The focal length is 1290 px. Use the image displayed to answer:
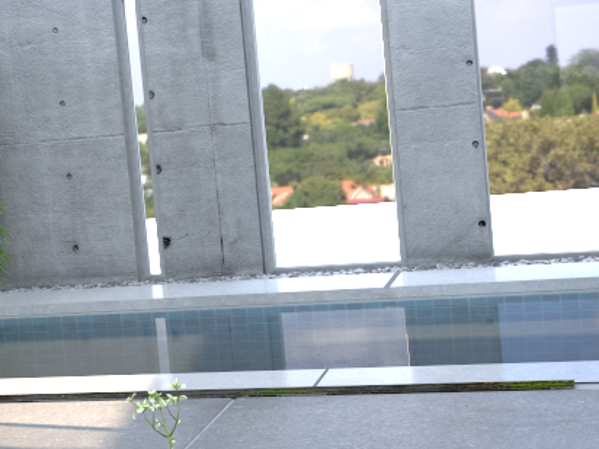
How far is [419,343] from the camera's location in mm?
7761

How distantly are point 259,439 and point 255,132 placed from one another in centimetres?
529

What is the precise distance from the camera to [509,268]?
10.00 metres

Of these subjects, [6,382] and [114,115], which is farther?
[114,115]

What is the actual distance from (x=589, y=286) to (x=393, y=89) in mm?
2257

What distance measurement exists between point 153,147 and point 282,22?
1.51 meters

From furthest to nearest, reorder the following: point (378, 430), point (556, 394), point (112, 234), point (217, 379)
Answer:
point (112, 234) > point (217, 379) > point (556, 394) > point (378, 430)

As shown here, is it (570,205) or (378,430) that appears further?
(570,205)

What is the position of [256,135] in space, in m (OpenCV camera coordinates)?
(-0.36, -0.73, 10.63)

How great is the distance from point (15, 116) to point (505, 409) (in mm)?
6369

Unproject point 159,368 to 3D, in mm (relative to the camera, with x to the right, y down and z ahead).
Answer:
(-829, 851, 7599)

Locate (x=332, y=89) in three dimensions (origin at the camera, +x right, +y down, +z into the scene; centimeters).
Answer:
(26, -110, 1051)

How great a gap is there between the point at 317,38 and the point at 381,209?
4.85ft

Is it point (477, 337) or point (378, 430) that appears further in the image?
point (477, 337)

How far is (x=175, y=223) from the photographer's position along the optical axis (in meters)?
10.8

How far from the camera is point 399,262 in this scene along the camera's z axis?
1054 centimetres

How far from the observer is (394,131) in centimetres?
1042

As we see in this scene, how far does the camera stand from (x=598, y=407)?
5773mm

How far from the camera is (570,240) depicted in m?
10.3

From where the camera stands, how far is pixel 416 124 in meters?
10.4

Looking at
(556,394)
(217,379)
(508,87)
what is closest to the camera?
(556,394)

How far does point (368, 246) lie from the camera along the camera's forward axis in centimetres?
1061

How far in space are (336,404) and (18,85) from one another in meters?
5.83
